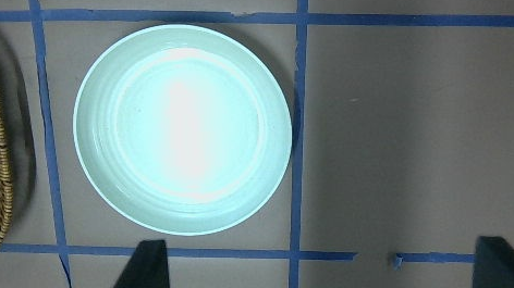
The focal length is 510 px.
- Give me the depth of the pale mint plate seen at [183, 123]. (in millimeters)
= 474
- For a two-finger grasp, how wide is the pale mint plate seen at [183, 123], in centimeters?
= 19.6
